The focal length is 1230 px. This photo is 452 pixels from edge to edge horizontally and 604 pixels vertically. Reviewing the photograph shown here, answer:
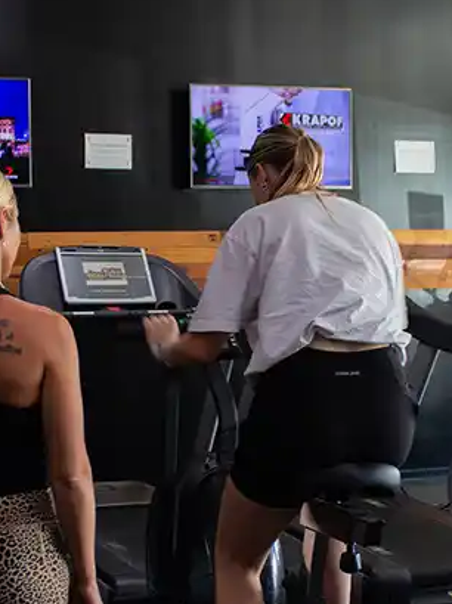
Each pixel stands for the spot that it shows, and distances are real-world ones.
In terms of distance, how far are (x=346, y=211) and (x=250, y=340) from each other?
381mm

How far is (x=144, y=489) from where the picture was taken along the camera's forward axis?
19.2 feet

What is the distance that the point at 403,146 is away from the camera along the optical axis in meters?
7.09

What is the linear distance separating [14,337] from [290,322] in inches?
33.1

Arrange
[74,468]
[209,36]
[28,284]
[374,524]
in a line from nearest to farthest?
[74,468] → [374,524] → [28,284] → [209,36]

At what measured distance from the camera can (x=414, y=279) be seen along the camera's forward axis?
23.3 ft

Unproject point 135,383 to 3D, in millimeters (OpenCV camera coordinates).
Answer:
(-487, 436, 6576)

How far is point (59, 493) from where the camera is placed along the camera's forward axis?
2.12m

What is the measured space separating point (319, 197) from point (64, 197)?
12.2ft

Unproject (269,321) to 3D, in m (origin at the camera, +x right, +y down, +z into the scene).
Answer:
(0.10, 0.04, 2.78)

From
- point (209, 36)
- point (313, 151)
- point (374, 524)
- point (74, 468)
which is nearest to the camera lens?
point (74, 468)

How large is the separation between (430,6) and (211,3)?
133 cm

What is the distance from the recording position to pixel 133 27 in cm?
654

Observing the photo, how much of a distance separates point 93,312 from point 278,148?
2726mm

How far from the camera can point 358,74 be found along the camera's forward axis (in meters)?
7.00

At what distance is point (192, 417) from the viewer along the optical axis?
660 centimetres

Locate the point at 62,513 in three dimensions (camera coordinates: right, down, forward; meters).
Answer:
(-0.28, 0.37, 2.12)

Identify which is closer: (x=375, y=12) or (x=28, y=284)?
(x=28, y=284)

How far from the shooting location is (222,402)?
10.9 ft

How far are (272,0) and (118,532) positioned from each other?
3.21 metres

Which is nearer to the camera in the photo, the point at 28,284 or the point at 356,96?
the point at 28,284

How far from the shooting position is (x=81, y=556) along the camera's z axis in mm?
2161
